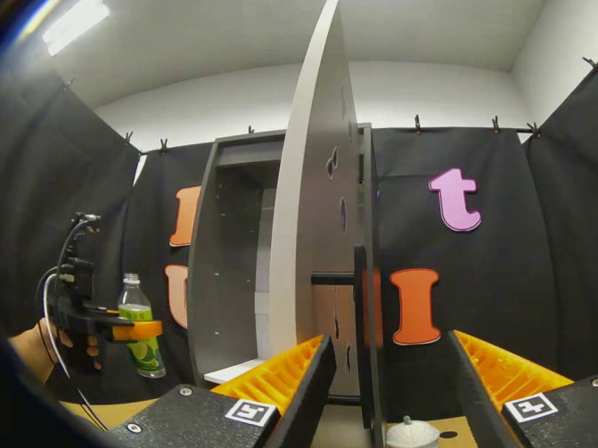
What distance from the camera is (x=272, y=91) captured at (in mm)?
1738

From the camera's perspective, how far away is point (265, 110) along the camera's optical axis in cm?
167.8

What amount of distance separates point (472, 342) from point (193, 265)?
435 mm

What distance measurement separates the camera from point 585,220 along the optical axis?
1.421 feet

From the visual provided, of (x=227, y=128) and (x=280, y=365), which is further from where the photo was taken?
(x=227, y=128)

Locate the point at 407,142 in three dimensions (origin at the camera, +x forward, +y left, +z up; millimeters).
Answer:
(811, -329, 289)

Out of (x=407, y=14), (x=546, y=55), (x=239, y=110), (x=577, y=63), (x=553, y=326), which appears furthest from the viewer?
(x=239, y=110)

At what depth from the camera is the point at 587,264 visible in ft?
1.344

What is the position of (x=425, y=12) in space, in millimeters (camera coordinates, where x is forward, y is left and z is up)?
(1146, -628, 1440)

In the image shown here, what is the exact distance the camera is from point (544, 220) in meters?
0.575

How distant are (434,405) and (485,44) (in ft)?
7.190

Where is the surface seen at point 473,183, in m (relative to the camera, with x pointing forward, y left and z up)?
(0.679, -0.479, 0.128)

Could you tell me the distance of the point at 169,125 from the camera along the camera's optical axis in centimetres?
183.2

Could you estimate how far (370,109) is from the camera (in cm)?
150.3

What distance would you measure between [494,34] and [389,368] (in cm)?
209.5

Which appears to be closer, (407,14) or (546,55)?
(546,55)

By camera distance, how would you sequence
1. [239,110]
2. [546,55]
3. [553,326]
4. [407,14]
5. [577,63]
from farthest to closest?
[239,110], [407,14], [546,55], [577,63], [553,326]

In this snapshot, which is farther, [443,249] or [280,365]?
[443,249]

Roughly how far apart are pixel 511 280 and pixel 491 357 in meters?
0.649

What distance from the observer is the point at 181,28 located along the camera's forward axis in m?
1.459

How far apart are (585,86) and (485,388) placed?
2.921 ft

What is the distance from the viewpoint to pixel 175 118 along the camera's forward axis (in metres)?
1.851

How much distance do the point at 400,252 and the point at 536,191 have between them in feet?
1.531
